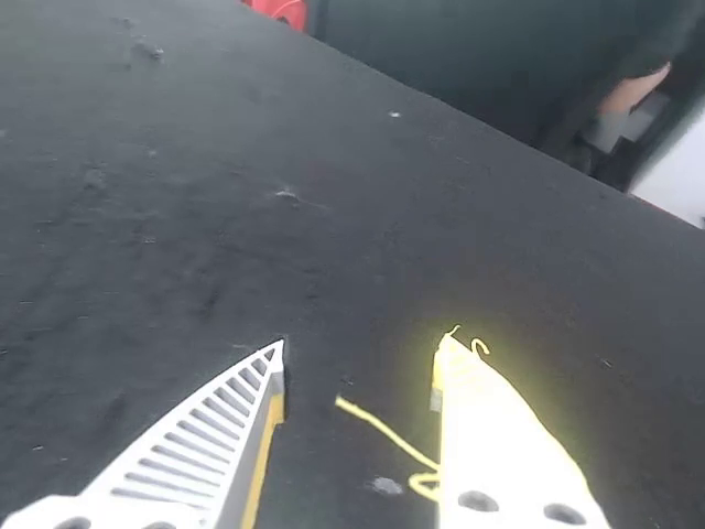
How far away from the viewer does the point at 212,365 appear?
9.88 inches

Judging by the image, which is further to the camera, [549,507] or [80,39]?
[80,39]

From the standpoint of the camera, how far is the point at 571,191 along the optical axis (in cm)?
43.7

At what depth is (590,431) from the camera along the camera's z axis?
0.923 feet

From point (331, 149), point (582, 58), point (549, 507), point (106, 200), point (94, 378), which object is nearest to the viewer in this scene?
point (549, 507)

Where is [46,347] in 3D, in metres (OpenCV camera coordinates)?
(-0.138, 0.042, 0.237)

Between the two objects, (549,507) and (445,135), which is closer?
(549,507)

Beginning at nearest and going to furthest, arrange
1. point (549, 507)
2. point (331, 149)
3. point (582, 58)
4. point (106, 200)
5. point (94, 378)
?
1. point (549, 507)
2. point (94, 378)
3. point (106, 200)
4. point (331, 149)
5. point (582, 58)

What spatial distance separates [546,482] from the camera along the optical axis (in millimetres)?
80

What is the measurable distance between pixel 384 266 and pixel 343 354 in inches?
2.95

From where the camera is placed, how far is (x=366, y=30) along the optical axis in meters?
0.747

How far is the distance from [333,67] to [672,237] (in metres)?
0.335

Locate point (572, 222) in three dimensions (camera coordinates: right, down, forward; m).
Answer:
(0.189, -0.029, 0.408)

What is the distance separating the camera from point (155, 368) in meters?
0.243

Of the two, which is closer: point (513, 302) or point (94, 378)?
point (94, 378)

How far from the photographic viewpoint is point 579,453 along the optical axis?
270mm

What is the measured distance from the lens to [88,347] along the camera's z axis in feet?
0.793

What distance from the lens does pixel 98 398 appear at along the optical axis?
228 mm

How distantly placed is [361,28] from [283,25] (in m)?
0.281

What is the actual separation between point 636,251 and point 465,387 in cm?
36.2

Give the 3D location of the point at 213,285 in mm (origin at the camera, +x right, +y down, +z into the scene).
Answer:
(-71, 16, 282)

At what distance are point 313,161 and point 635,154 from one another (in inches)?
39.53

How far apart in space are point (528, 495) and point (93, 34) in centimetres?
46.6
